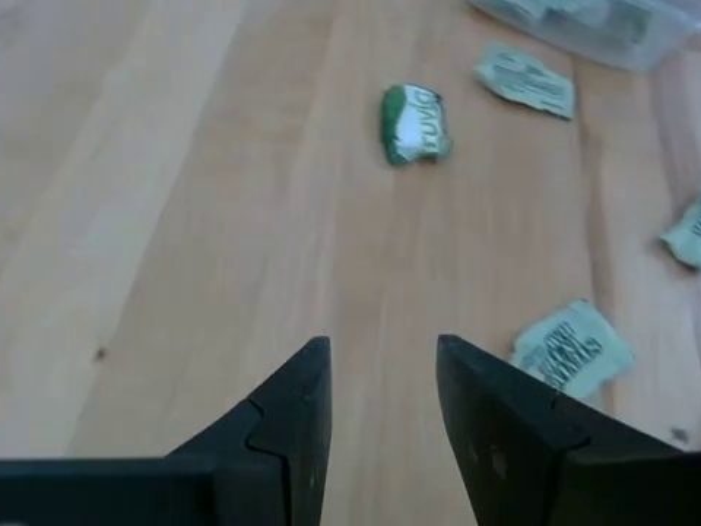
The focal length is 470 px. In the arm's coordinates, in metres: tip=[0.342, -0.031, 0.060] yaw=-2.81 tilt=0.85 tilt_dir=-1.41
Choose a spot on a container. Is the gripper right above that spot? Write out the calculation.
Container: at (622, 34)
Going straight down, the gripper lands at: (331, 407)
Offset right in the image: about 0.163 m
Offset up in the image: about 0.209 m
Image right, in the arm's axes = (cos(yaw), sin(yaw)) = (cos(-2.81), sin(-2.81)) = (-0.946, -0.326)
Image up, in the arm's axes = (-sin(yaw), cos(yaw)) = (0.326, -0.946)
Move = offset right * image right + offset up * image up = 0.163 * (-0.946, -0.326) + 0.209 * (0.326, -0.946) = (-0.086, -0.251) m
New position = tip + move = (0.342, -0.031) + (-0.086, -0.251) = (0.256, -0.282) m
Distance to move = sqrt((-0.086)^2 + (-0.251)^2) = 0.265 m
Lined up (within 0.02 m)? 0.265 >= 0.02, so no
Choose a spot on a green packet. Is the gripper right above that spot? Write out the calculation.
Green packet: at (415, 139)
Going straight down, the gripper lands at: (331, 407)
Offset right in the image: about 0.036 m
Offset up in the image: about 0.121 m
Image right, in the arm's axes = (cos(yaw), sin(yaw)) = (cos(-2.81), sin(-2.81)) = (-0.946, -0.326)
Image up, in the arm's axes = (-sin(yaw), cos(yaw)) = (0.326, -0.946)
Move = offset right * image right + offset up * image up = 0.036 * (-0.946, -0.326) + 0.121 * (0.326, -0.946) = (0.005, -0.126) m
New position = tip + move = (0.342, -0.031) + (0.005, -0.126) = (0.347, -0.157) m
Distance to move = sqrt(0.005^2 + (-0.126)^2) = 0.126 m
Lined up (within 0.02 m)? 0.126 >= 0.02, so no
